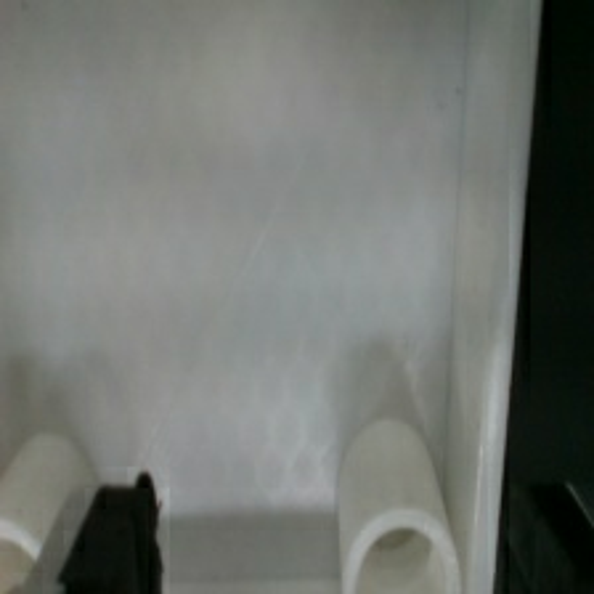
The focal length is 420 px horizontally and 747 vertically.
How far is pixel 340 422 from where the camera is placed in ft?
0.464

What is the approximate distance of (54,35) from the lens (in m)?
0.119

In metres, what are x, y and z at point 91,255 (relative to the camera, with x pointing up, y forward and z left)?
(0.006, 0.132, 0.066)

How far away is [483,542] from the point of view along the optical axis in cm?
14.3

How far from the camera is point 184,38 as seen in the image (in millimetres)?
119

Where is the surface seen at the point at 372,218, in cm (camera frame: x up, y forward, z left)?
(1.3, 12.7, -2.2)

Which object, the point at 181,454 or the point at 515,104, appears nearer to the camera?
the point at 515,104

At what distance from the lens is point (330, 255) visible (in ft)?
0.426

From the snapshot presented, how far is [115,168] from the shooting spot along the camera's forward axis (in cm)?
12.6

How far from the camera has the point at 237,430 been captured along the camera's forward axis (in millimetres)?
143

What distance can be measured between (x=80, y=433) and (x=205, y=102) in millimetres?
79

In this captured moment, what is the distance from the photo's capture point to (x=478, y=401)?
137 mm

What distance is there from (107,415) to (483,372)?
125 mm

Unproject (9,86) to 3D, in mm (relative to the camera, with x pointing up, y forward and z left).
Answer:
(34, 122, 85)

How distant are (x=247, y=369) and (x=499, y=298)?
8.1cm

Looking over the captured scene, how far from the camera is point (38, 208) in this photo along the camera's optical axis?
0.424ft

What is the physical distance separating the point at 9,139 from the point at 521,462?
0.567ft

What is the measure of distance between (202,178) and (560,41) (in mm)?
105

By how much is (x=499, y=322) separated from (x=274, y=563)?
9.0 centimetres
